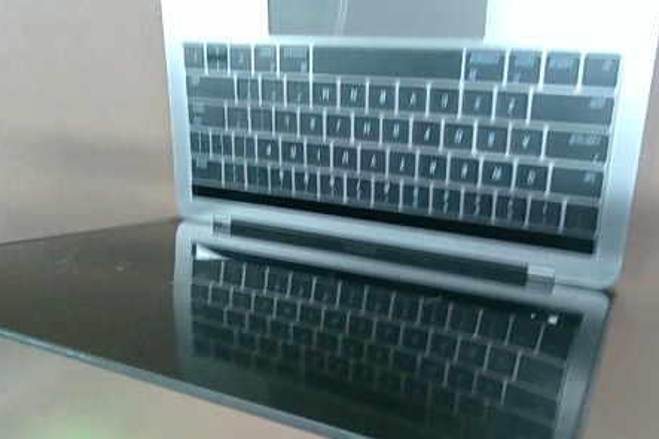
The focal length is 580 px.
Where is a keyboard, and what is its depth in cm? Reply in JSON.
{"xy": [470, 142], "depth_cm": 31.5}
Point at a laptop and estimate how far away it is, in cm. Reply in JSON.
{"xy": [411, 75], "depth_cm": 31.7}
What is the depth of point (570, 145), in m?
0.295
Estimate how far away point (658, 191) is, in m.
0.293
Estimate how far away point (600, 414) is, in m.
0.338
